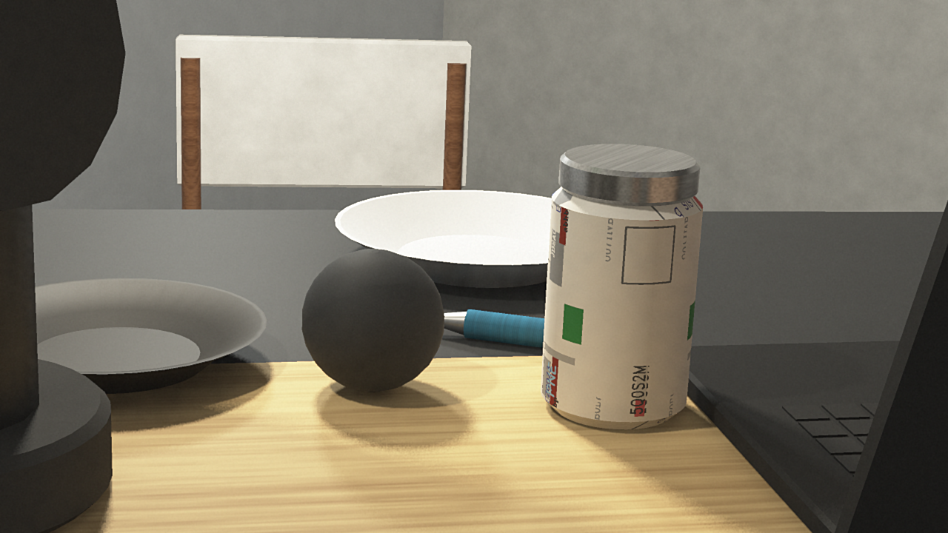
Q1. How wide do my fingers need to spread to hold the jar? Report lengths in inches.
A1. Roughly 2.6 inches.

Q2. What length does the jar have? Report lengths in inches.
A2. Roughly 5.1 inches.

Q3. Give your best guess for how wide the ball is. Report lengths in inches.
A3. Roughly 2.5 inches.

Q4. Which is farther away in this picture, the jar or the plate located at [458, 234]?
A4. The plate.

